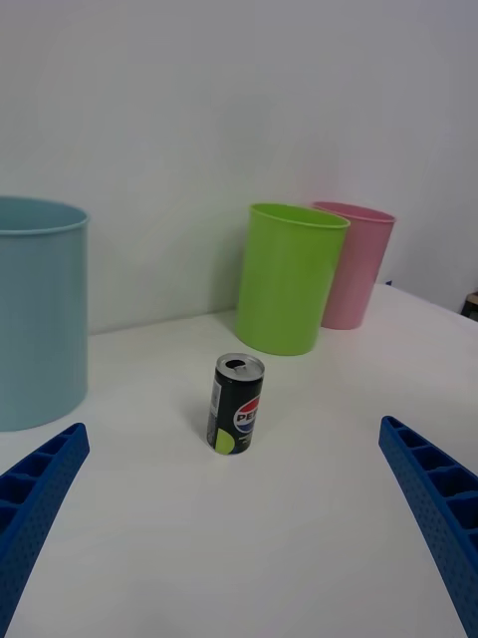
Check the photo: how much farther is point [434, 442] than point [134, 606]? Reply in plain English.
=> Point [434, 442] is farther by 21.4 cm.
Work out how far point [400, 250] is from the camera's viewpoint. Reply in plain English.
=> Roughly 103.6 cm from the viewpoint.
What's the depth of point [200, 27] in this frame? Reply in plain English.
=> Roughly 52.8 cm.
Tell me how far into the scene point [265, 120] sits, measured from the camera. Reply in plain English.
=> Looks like 64.3 cm.
